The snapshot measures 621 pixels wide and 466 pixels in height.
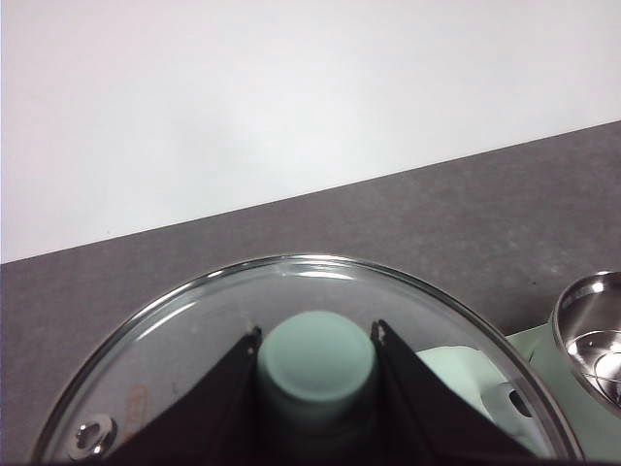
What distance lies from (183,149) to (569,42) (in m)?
0.63

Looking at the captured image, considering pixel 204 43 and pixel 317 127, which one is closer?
pixel 204 43

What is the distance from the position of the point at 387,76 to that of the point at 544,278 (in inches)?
14.05

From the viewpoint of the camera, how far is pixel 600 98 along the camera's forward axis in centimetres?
80.6

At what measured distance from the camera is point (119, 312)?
1.846ft

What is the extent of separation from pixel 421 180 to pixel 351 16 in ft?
0.94

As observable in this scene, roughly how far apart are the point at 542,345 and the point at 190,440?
0.39 m

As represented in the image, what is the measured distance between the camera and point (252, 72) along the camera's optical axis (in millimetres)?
591

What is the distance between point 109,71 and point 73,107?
65 mm

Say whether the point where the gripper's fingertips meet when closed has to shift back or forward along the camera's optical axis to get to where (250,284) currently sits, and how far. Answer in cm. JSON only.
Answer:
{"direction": "forward", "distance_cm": 5.0}

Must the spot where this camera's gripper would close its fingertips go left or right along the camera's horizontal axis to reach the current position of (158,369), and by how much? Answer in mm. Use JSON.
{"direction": "left", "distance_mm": 57}

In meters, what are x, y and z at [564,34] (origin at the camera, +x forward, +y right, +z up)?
(0.702, 0.391, 0.316)

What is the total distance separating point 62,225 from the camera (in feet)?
2.10

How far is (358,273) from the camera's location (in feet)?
0.58

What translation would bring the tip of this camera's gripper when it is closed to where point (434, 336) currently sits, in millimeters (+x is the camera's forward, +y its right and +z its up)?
(40, 42, -8)

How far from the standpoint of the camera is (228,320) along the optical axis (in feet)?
0.54

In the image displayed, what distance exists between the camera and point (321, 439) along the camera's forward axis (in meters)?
0.10

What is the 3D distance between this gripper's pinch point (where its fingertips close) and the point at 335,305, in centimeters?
4.9

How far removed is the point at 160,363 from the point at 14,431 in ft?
1.38

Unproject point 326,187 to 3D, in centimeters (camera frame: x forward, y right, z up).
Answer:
(74.4, 1.5, 7.7)

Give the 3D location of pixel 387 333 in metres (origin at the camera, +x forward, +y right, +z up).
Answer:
(0.111, 0.018, -0.025)

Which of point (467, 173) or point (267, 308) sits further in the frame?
point (467, 173)

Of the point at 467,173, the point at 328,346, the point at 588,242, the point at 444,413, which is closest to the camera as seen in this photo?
the point at 444,413

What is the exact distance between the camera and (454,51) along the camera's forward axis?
2.172ft

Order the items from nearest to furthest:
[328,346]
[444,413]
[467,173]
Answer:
[444,413] → [328,346] → [467,173]

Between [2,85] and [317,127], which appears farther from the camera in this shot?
[317,127]

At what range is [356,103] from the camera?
26.16 inches
